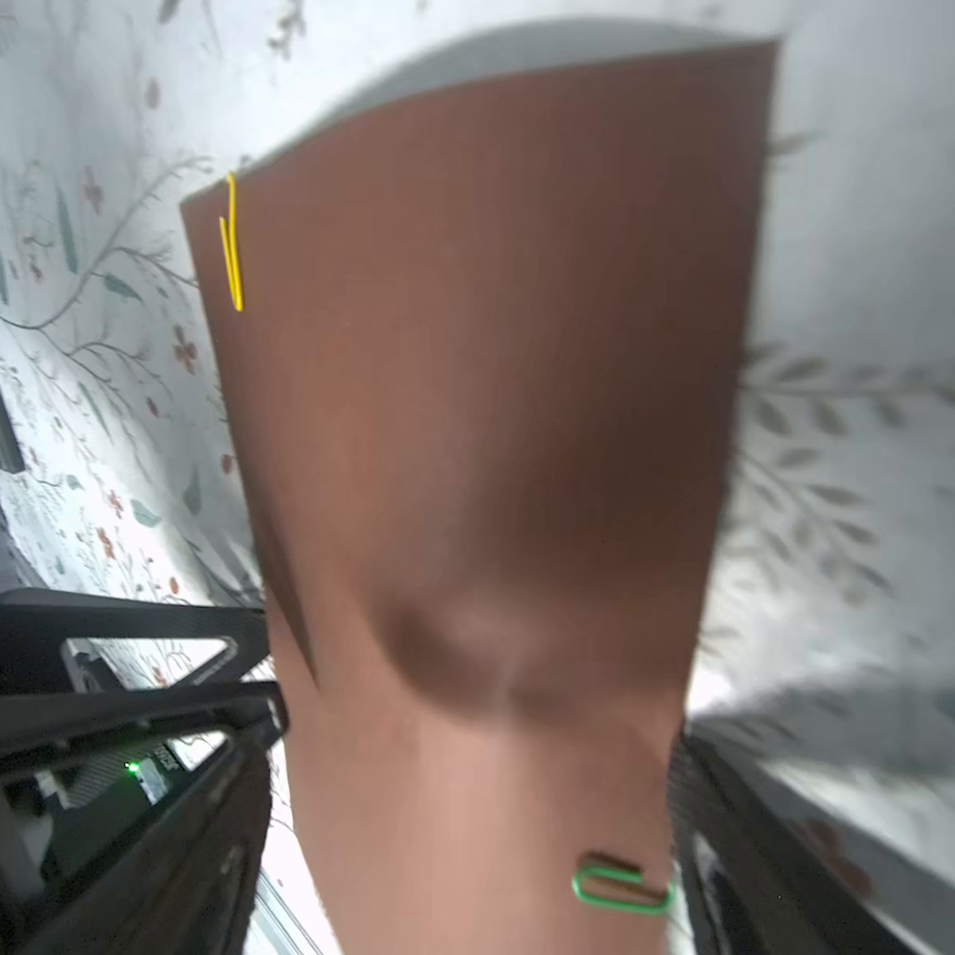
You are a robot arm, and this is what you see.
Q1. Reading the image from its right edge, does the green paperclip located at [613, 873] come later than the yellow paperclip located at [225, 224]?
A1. no

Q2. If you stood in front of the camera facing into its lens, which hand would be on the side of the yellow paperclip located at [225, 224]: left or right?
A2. right

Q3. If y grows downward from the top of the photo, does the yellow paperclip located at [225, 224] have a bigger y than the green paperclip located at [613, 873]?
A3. no

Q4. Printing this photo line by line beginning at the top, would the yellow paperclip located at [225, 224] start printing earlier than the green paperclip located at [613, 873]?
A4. yes

